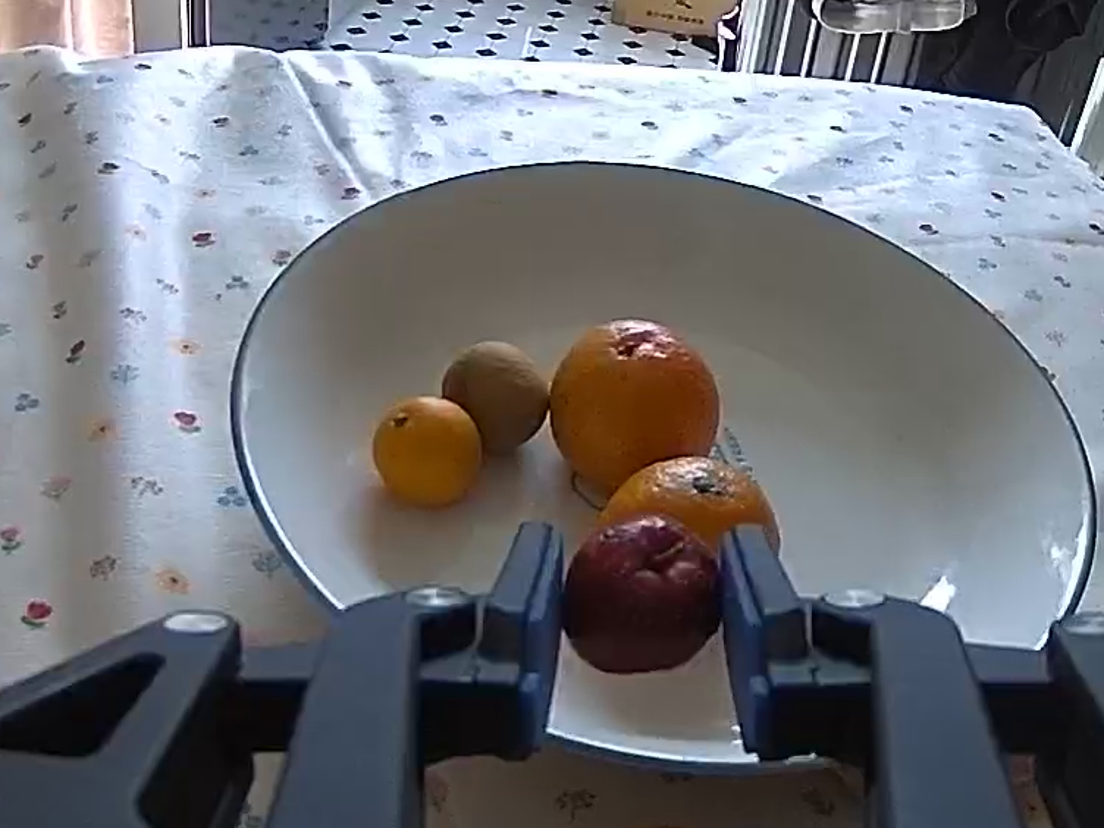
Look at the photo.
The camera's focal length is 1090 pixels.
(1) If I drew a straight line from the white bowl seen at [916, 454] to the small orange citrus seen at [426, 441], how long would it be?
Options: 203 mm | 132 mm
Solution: 132 mm
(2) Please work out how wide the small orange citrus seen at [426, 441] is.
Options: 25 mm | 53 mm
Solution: 25 mm
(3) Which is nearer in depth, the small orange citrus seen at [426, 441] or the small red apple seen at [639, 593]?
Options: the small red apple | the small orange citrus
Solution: the small red apple
